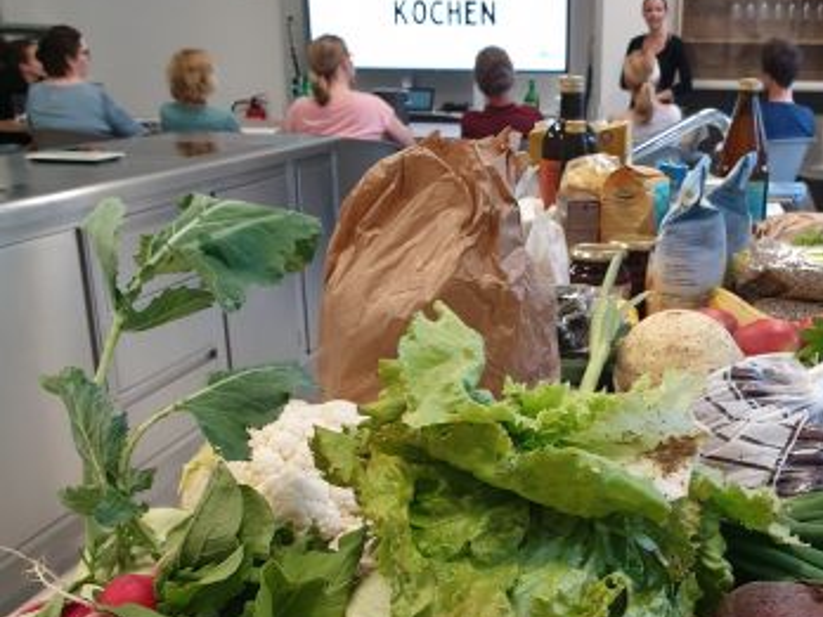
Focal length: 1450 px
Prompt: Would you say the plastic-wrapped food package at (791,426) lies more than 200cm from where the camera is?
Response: No

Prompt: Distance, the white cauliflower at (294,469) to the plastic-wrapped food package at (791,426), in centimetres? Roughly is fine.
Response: ~32cm

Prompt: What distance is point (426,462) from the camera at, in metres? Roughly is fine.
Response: ~0.75m

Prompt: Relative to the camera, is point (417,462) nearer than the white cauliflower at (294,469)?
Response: Yes

